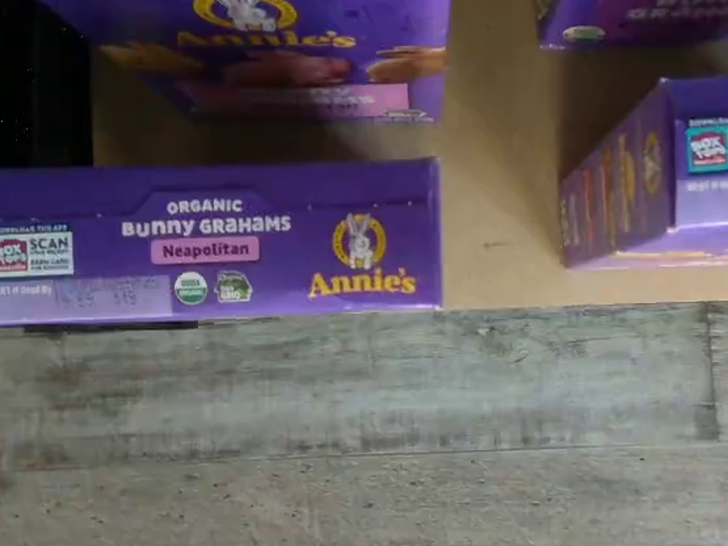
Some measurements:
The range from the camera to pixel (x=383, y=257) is 23 centimeters.
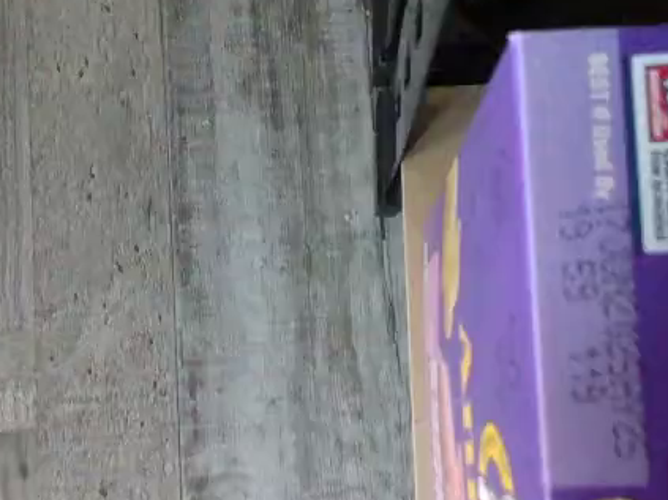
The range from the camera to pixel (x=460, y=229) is 18 centimeters.
